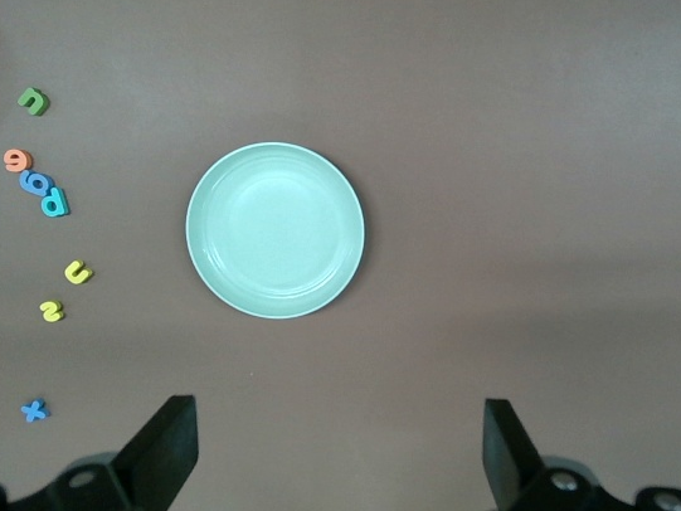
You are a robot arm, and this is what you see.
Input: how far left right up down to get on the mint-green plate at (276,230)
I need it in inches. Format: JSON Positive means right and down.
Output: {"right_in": -4.0, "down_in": -0.6}
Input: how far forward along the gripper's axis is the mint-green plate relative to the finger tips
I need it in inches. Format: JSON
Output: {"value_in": 15.9}
